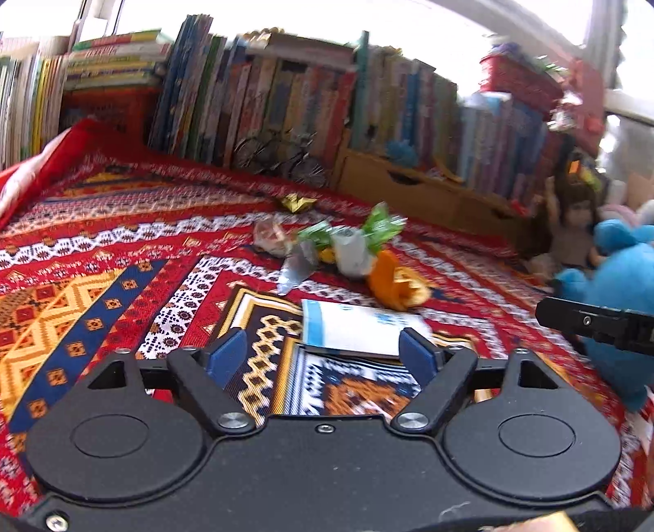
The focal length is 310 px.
### Give the depth of the point at (578, 247) relative to the camera. Tell me briefly.
Looks like 18.5 inches.

### Camera-to-point at (130, 252) range? Tell me briefly.
The depth is 9.7 inches.

### depth check: the point at (504, 65) vs the point at (186, 308), which is farther
Tell me briefly.
The point at (504, 65) is further away.

### If I'm looking through this camera, how far away is the point at (372, 247)? Tell me briefly.
The point at (372, 247) sits about 11.7 inches away.

